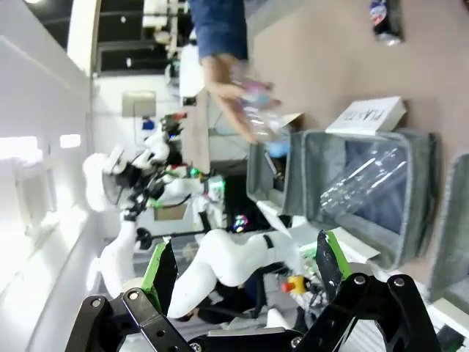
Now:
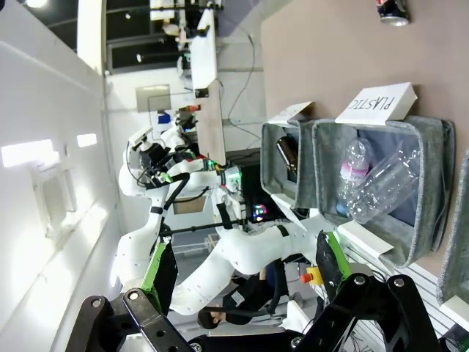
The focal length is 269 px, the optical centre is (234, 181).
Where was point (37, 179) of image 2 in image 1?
[19, 175]
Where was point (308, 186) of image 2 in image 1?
[295, 193]
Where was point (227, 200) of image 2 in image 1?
[209, 209]
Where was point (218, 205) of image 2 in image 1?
[199, 213]
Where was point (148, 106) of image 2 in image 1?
[133, 112]
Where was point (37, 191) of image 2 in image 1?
[18, 187]
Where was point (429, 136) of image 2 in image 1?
[417, 145]
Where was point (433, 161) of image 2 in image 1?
[420, 169]
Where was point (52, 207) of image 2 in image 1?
[33, 206]
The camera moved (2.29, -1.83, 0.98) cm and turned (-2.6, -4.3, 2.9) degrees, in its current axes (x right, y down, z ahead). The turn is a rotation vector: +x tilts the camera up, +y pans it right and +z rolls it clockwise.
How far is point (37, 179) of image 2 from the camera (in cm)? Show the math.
Match in image 1: (19, 175)
Lens distortion: too large to triangulate
Depth ~ 206.9 cm
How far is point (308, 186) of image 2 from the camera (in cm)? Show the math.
Match in image 1: (295, 193)
Lens distortion: small
With the camera's turn undone = (295, 193) rotated by (2.6, 4.3, -2.9) degrees = (317, 177)
Parallax in x = 317 - 308 = 9 px, too small to triangulate
Depth ~ 63.1 cm
